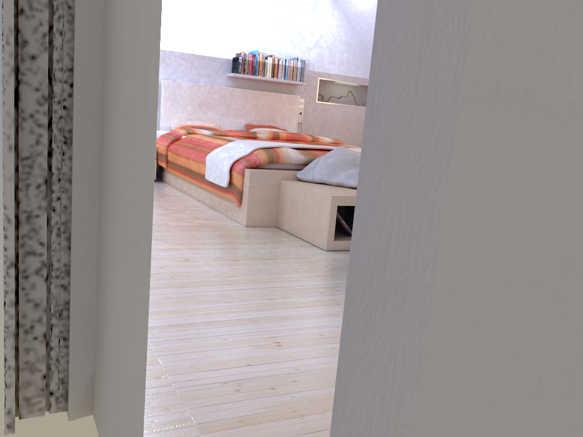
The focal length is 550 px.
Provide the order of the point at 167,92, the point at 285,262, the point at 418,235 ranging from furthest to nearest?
1. the point at 167,92
2. the point at 285,262
3. the point at 418,235

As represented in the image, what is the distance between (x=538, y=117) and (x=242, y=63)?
18.7 feet

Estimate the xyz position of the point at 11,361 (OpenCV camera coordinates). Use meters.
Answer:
(-0.56, 0.28, 1.10)

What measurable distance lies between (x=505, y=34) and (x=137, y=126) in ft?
1.69

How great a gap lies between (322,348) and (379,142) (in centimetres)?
97

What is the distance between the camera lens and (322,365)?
5.14 feet

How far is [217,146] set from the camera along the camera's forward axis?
13.6 ft

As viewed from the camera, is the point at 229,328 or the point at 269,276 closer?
the point at 229,328

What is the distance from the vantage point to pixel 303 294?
2.20 meters

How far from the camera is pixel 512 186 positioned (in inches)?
30.9

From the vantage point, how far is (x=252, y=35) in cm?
638

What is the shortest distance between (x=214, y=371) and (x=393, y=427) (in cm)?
73

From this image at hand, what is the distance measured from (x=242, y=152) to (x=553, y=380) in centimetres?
295

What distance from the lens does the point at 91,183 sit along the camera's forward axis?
1.13m

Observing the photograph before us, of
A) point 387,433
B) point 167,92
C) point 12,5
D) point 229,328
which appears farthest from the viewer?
point 167,92

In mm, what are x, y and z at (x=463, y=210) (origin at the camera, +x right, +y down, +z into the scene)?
(234, -11, 751)

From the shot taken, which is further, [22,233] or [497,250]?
[22,233]

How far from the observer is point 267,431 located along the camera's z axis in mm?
1207

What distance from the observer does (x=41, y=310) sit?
116 centimetres

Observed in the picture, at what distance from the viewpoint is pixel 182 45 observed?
605cm

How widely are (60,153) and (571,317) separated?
1.00m

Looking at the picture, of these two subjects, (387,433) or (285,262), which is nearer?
(387,433)

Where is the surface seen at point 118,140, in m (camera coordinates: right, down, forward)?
(-0.29, -0.13, 0.94)
